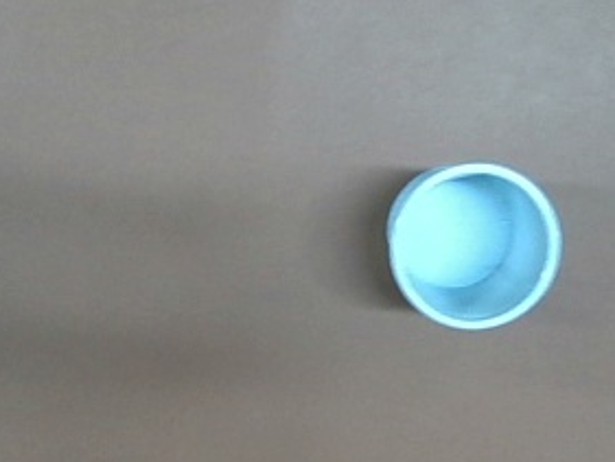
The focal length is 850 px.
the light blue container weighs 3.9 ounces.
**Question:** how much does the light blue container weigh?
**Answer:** 3.9 ounces

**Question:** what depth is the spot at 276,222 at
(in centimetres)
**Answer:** 55.2 cm

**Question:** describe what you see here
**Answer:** a light blue, round cup-like container sits on a plain brownish-grey surface, seen from above. it's right of centre, with its open top facing the camera and a dark shadow to its left. nothing else is on the surface.

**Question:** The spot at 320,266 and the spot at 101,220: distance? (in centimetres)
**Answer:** 14.4 cm

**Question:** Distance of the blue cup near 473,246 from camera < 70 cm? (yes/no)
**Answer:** yes

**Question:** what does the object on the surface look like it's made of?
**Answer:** it looks like it could be smooth plastic or ceramic, though it's hard to be sure.

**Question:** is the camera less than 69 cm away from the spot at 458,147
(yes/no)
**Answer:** yes

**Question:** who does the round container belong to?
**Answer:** can't tell from the photo

